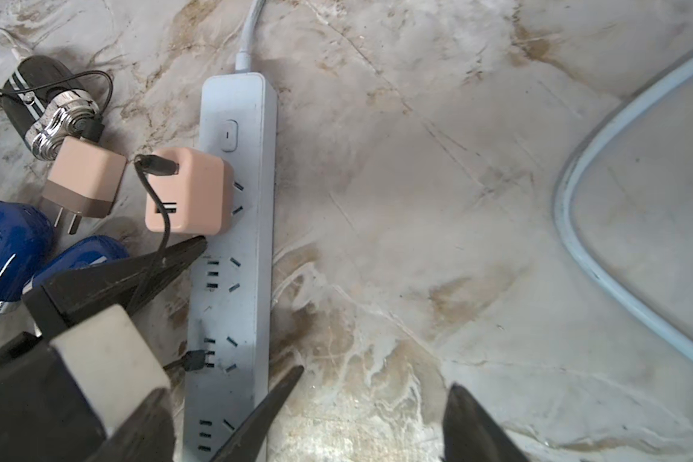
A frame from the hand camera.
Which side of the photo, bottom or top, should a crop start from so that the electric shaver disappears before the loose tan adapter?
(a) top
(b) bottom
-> a
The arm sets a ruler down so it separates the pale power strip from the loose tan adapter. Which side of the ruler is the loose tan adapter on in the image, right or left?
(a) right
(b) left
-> b
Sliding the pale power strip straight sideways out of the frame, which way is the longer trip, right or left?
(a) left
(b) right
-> b
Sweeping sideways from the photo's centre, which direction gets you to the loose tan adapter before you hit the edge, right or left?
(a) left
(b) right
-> a
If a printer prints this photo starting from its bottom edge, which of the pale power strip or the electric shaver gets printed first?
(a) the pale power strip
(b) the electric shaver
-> a
